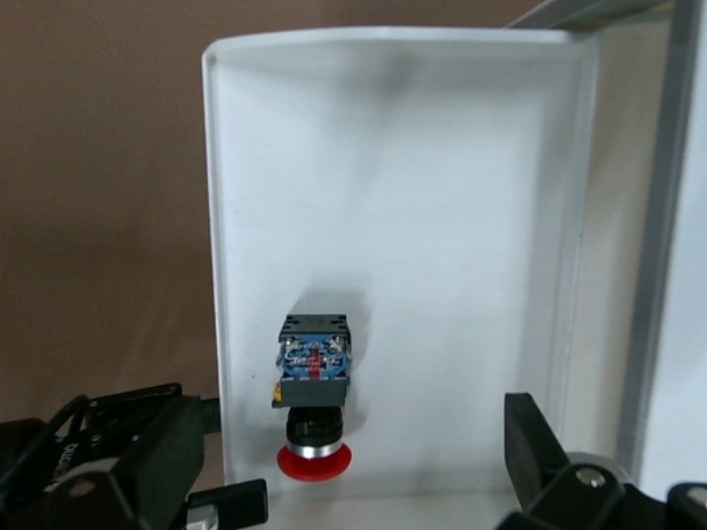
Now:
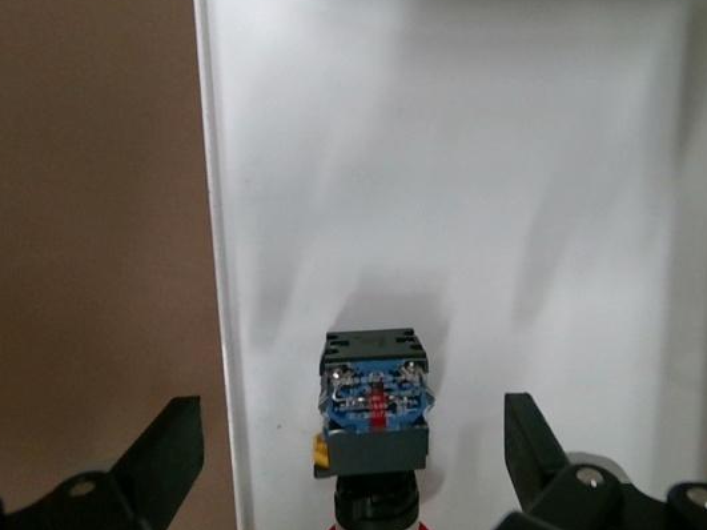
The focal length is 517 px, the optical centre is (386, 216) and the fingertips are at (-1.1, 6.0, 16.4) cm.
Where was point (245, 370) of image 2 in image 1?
[231, 338]
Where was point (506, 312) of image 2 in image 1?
[412, 304]
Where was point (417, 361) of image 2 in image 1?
[342, 336]
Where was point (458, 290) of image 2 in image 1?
[379, 290]
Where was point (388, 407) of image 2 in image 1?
[320, 365]
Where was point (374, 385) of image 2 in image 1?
[312, 350]
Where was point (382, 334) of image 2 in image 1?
[323, 318]
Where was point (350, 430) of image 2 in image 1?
[296, 378]
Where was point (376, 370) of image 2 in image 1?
[313, 340]
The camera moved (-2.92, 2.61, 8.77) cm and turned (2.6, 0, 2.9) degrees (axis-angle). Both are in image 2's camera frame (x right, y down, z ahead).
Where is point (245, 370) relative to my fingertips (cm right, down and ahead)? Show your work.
Same point in image 1: (231, 338)
Lens distortion: small
Corrected for the turn = (231, 338) rotated by (-2.6, 0, -2.9) degrees = (236, 371)
Shift in x = 236 - 245 = -9 px, too small to triangulate
Depth ≈ 19.1 cm
Right of the camera = (x - centre x) * depth / focal length = (245 - 386) * 19.1 / 517 = -5.2 cm
Down from the camera = (y - centre y) * depth / focal length = (370 - 216) * 19.1 / 517 = 5.7 cm
Offset = (right, down, depth) - fingertips = (-5.2, 5.7, 19.1) - (-1.1, 6.0, 16.4) = (-4.1, -0.3, 2.7) cm
If I closed now, would that point be between the fingertips? no
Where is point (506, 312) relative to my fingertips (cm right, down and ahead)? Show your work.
Same point in image 1: (412, 304)
Lens distortion: small
Corrected for the turn = (412, 304) rotated by (-2.6, 0, -2.9) degrees = (417, 327)
Shift in x = 417 - 506 = -89 px
Pixels from centre = 417 - 386 = 31 px
Depth = (focal length * move right - pixels from centre * move ahead) / shift = (517 * (-2.92) - 31 * 8.77) / (-89) = (-1509.64 - 271.87) / (-89) = -1781.51 / (-89) = 20.0 cm
Right of the camera = (x - centre x) * depth / focal length = (506 - 386) * 20.0 / 517 = 4.6 cm
Down from the camera = (y - centre y) * depth / focal length = (312 - 216) * 20.0 / 517 = 3.7 cm
Offset = (right, down, depth) - fingertips = (4.6, 3.7, 20.0) - (-1.1, 6.0, 16.4) = (5.7, -2.3, 3.6) cm
If I closed now, would that point be between the fingertips? no
